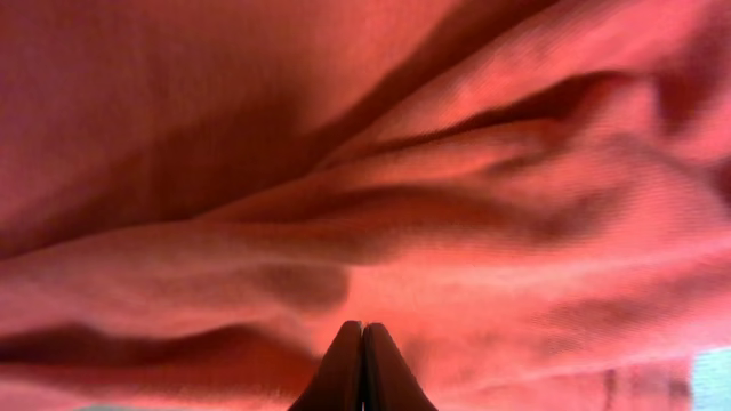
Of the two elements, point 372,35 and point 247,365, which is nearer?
point 372,35

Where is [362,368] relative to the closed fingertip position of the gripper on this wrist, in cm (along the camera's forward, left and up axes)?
(-2.3, 0.0, 0.3)

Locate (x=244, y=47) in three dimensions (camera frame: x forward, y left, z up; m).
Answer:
(0.103, 0.033, 0.044)

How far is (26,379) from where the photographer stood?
124mm

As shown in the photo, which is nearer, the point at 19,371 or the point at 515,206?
the point at 515,206

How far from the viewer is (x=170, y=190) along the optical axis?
0.398 feet

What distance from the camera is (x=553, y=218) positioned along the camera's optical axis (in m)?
0.102

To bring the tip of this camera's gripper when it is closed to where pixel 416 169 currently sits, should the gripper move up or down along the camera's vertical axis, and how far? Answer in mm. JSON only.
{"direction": "up", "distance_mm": 44}

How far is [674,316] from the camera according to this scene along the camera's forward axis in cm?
10.9

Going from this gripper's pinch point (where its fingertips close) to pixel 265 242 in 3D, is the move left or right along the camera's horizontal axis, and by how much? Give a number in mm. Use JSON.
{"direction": "left", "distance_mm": 28}

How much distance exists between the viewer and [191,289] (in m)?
0.116

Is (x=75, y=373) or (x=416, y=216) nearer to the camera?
(x=416, y=216)

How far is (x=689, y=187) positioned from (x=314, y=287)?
0.108 m

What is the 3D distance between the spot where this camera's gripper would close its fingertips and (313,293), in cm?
2.7

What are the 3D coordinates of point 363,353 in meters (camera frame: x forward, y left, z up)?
(0.075, 0.000, -0.030)

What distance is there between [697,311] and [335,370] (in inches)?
4.39

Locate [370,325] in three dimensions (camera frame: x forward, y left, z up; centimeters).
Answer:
(8.7, -0.2, -2.9)

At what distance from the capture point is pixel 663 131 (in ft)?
0.315

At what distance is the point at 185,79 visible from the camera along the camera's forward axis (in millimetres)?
109

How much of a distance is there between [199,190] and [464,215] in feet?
0.275

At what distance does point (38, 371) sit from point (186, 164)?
88 mm

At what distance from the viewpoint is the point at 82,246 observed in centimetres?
11.3

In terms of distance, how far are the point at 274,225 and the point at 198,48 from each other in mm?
55

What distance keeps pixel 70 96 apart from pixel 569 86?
0.476 feet

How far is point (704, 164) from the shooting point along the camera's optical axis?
98 mm
